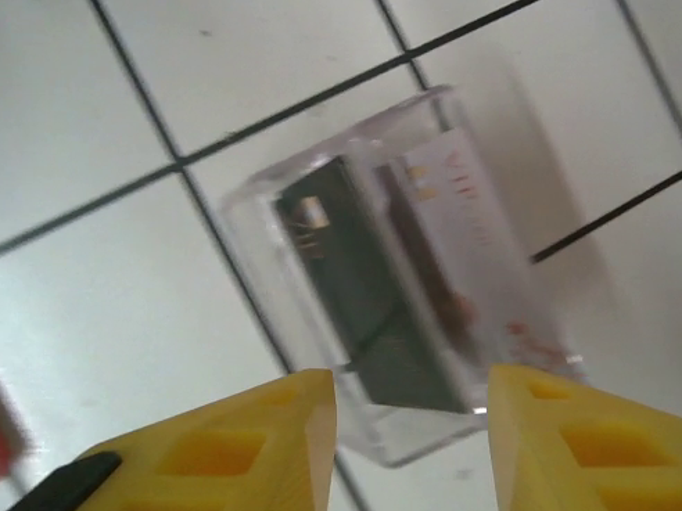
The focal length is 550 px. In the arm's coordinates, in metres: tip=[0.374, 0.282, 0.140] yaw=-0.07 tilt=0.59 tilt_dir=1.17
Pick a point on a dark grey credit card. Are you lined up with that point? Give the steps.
Dark grey credit card: pixel (359, 287)
Going straight down, the gripper lands at: (346, 318)
Gap right in the picture ≈ 0.002 m
Gap up in the picture ≈ 0.012 m
Picture right, in the arm's axes = (cos(yaw), sin(yaw)) = (cos(-0.07), sin(-0.07)) = (0.998, -0.070)
Picture up, in the arm's axes = (-sin(yaw), cos(yaw)) = (0.070, 0.998)
Move = gap right × picture right + gap up × picture up = 0.002 × (0.998, -0.070) + 0.012 × (0.070, 0.998) = (0.003, 0.012) m
Target = tip + move = (0.374, 0.282) + (0.003, 0.012) = (0.377, 0.294) m
Distance to move = √(0.003² + 0.012²) = 0.012 m
Lined up (within 0.02 m)? 0.012 < 0.02, so yes
